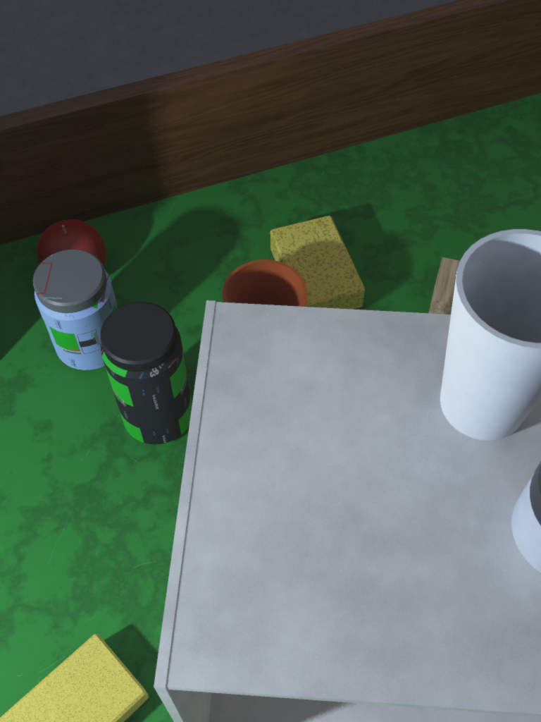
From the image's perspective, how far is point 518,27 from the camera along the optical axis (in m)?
0.953

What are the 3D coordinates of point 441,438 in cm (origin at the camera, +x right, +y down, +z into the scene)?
(9.9, 4.5, 49.5)

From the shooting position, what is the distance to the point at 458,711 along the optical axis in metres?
0.671

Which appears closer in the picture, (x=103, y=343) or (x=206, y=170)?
(x=103, y=343)

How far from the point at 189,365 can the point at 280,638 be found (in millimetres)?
445

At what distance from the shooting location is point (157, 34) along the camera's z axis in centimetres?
228.2

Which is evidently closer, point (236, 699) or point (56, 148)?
point (236, 699)

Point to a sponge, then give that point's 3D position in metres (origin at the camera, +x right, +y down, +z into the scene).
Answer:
(320, 263), at (0.051, -0.100, 0.870)

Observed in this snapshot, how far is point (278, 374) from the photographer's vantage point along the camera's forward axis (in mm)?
519

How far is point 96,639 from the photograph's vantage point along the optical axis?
680 mm

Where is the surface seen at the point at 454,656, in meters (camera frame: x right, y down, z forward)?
(0.093, 0.149, 0.430)

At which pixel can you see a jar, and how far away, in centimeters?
(75, 305), 75.6 centimeters

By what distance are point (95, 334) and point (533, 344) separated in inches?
19.48

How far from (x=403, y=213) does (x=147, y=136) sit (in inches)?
11.53

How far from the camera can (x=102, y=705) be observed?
65.4 centimetres

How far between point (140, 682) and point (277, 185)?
1.821 ft

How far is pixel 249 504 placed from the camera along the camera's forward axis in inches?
18.67

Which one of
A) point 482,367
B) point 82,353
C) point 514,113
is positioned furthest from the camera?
point 514,113

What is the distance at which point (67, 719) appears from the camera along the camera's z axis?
0.649m
